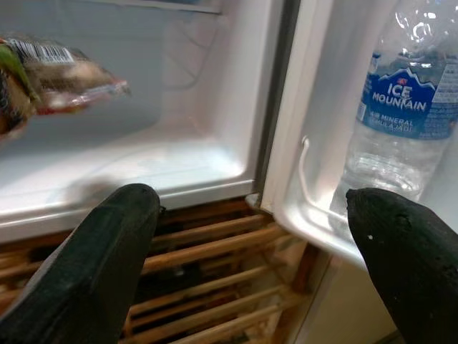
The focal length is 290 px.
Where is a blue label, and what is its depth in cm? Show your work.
Position in the image: (403, 107)
Edges: (407, 68), (407, 137)
Size in pixels = 137 − 68 = 69 px
Real size ≈ 4.0 cm
Depth = focal length × real size ÷ size in pixels = 290 × 4.0 ÷ 69 = 16.8 cm
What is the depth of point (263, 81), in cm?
32.2
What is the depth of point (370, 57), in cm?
21.1
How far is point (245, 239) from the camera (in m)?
0.337
